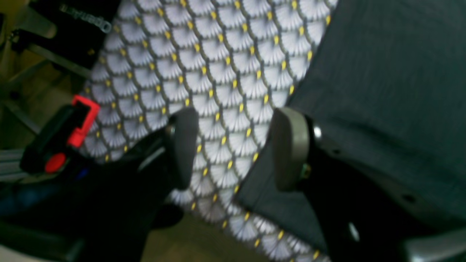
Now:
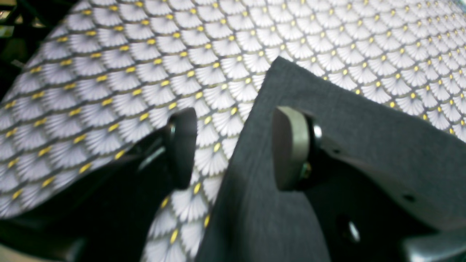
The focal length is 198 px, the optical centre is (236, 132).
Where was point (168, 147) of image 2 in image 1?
on the gripper
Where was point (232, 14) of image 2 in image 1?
out of view
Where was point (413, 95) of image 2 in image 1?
out of view
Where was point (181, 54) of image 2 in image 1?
out of view
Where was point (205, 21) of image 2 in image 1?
out of view
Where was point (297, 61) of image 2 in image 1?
out of view
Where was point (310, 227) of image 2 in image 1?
[420, 31]
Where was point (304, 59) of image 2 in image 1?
out of view
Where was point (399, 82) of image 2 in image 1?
out of view
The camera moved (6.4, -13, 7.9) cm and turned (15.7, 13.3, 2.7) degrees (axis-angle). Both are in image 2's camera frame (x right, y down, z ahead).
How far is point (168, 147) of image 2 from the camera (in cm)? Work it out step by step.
Match in image 1: it moves with the camera, so can't triangulate
Estimated depth ≈ 8.4 cm
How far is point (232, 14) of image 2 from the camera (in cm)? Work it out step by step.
Match in image 1: out of view, so can't triangulate
Estimated depth ≈ 24.0 cm
